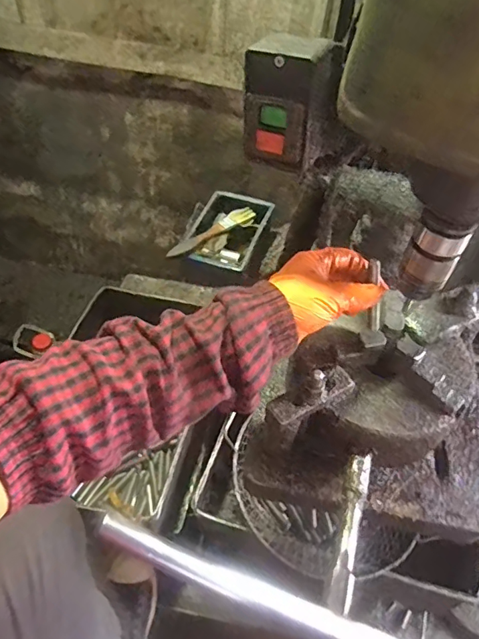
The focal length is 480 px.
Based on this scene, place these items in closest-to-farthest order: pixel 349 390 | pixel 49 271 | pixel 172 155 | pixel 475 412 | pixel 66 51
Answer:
pixel 349 390 → pixel 475 412 → pixel 66 51 → pixel 172 155 → pixel 49 271

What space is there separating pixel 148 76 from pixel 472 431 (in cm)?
118.4

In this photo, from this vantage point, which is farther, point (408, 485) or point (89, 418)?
point (408, 485)

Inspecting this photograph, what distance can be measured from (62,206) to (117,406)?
1.666m

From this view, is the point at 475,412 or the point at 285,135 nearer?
the point at 285,135

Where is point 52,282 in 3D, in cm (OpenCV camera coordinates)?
(-79.8, -15.9, 206.4)

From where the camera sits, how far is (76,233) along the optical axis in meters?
1.940

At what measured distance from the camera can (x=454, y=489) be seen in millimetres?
521

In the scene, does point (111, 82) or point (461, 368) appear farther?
point (111, 82)

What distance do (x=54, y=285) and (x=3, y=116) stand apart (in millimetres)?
726

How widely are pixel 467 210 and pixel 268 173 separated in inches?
50.14

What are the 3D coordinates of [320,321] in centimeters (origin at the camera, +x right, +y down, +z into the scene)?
(7.2, 0.1, 43.2)

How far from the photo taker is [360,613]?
2.856 feet

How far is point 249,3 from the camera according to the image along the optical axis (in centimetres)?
108.3

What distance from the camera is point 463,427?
1.882ft

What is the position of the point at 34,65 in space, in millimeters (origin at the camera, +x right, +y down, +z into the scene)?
(-583, -722, 1375)

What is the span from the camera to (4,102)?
1502 mm

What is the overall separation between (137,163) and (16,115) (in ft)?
1.330

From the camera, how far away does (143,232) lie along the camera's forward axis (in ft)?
5.907

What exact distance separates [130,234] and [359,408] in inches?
59.83

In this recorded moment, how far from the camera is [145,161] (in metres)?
1.578

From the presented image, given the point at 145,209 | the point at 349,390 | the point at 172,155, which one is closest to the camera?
the point at 349,390

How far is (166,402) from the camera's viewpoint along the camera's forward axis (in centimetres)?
38.5
